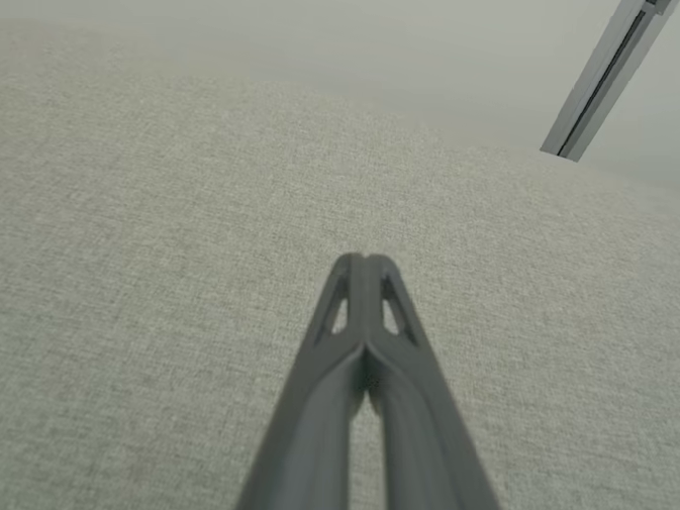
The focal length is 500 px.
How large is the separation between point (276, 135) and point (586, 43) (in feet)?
1.709

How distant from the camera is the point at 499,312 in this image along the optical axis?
0.226m

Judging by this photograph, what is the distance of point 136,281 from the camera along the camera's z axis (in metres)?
0.199

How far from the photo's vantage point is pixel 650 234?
321 mm

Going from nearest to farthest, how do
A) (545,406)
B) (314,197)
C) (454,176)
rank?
(545,406)
(314,197)
(454,176)

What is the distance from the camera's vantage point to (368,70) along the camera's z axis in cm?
68.4

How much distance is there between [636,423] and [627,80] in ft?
2.001

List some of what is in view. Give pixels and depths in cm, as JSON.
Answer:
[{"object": "slanted metal post", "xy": [633, 27], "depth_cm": 61.3}]

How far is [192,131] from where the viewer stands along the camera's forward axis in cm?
29.2

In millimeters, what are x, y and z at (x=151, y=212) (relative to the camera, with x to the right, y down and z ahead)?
(-85, -19, 230)

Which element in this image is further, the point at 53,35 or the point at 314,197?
the point at 53,35

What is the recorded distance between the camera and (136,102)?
1.014 ft

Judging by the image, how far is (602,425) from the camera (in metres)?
0.193

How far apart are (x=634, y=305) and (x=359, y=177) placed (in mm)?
167

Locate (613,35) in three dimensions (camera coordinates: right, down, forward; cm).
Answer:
(36.0, -28.9, 61.1)

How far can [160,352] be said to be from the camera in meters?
0.178

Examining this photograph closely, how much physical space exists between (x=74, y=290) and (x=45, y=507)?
0.257 ft

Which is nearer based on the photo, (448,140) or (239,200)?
(239,200)
